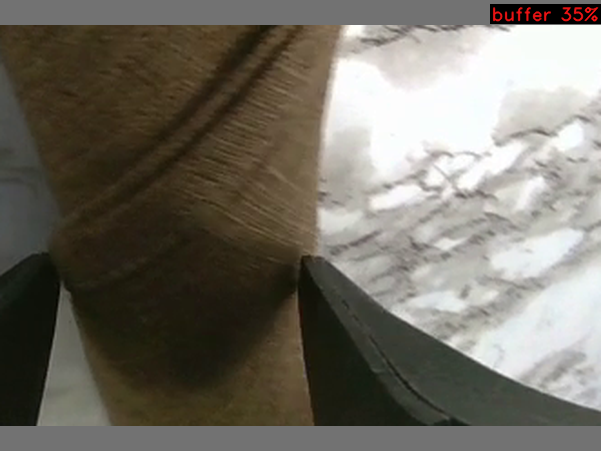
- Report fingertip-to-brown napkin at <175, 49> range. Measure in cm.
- around 5.5 centimeters
